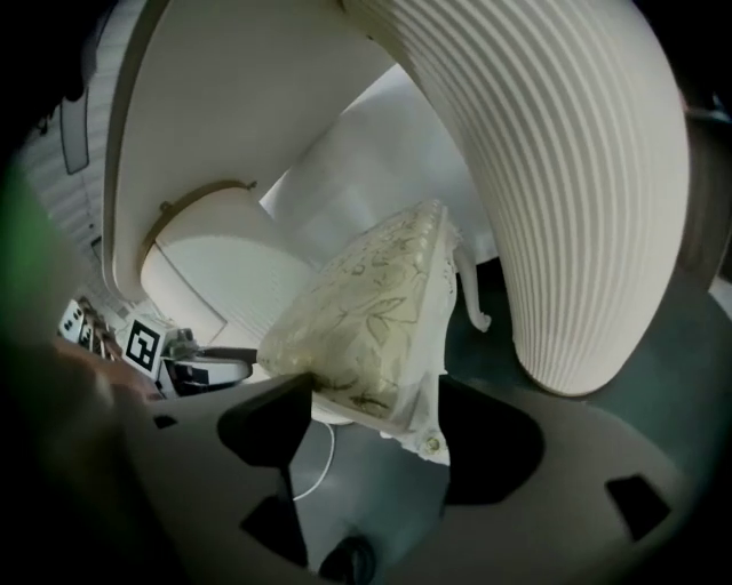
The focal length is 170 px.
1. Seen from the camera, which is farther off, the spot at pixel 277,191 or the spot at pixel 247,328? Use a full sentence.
Comparing how far the spot at pixel 277,191 and the spot at pixel 247,328 are from the camera, the farther is the spot at pixel 277,191.
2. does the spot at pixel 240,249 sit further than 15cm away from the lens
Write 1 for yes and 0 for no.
1
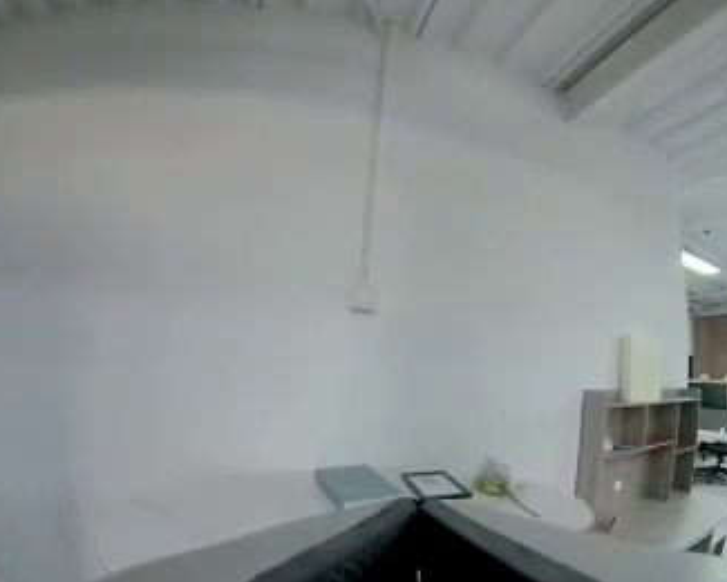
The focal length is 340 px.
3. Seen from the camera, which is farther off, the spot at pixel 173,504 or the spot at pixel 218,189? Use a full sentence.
Comparing how far the spot at pixel 173,504 and the spot at pixel 218,189 are from the camera, the farther is the spot at pixel 218,189.
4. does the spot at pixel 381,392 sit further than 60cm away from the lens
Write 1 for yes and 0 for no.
1
